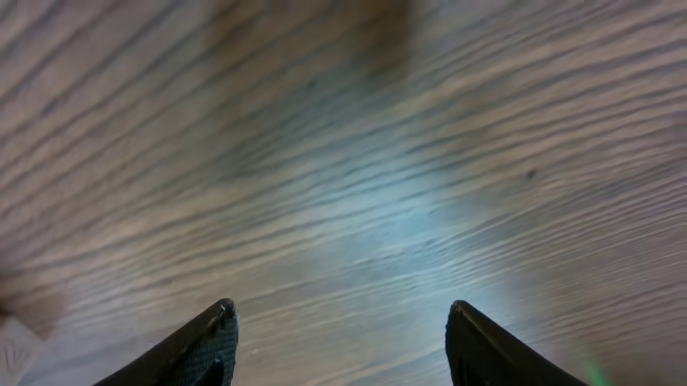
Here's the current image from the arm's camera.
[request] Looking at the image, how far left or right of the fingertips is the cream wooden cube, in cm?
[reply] Left by 19.3 cm
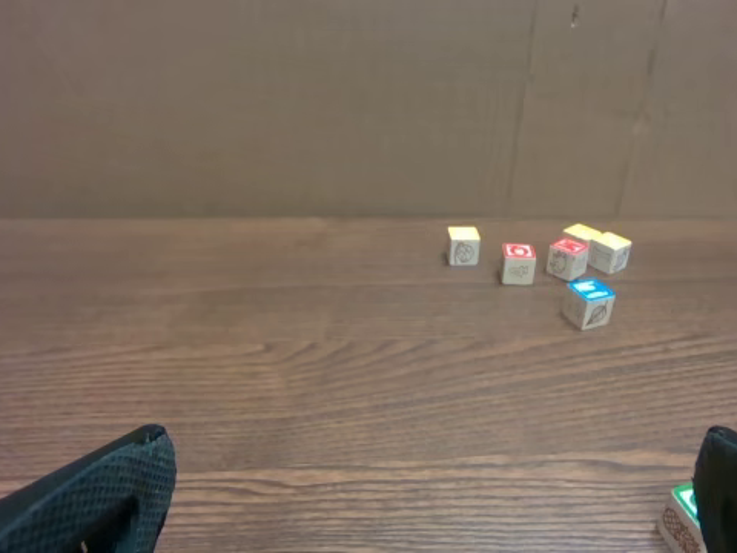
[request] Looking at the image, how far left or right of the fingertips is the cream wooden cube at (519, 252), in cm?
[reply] Right by 8.7 cm
